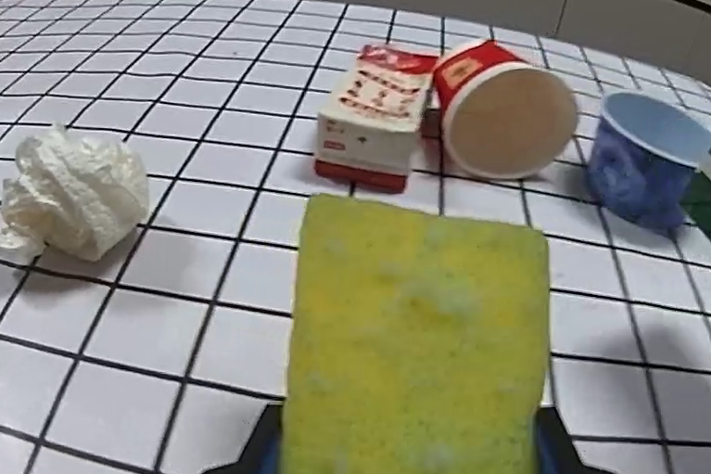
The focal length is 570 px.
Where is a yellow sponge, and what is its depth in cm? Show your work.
Position in the image: (415, 415)
Endpoints: (285, 405), (531, 430)
Apparent size = √((531 - 285)² + (430 - 405)²) = 247 px
True size ≈ 5.1 cm
Distance from the camera = focal length × true size / apparent size = 570 × 5.1 / 247 = 11.8 cm
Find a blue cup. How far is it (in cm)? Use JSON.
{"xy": [647, 160], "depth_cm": 27.3}
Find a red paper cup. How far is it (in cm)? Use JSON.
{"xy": [499, 108], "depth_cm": 28.6}
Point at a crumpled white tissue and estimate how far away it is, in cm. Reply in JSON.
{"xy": [77, 192], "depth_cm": 19.0}
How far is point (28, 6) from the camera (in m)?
0.45
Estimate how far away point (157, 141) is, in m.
0.30
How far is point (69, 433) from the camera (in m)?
0.17
